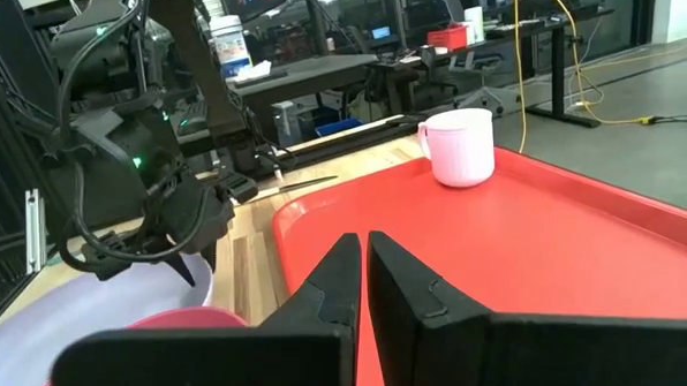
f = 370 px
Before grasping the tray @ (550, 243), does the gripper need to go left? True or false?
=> False.
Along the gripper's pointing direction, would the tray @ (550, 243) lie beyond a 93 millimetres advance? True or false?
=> True.
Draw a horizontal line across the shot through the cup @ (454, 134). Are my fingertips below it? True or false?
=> True.
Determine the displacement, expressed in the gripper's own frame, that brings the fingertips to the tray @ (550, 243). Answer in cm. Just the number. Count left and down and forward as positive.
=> (-21.1, 12.9, 22.8)
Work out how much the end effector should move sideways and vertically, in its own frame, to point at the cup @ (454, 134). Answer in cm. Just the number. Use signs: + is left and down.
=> (-15.4, 5.3)
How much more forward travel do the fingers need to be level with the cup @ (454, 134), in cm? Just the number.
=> 37.5
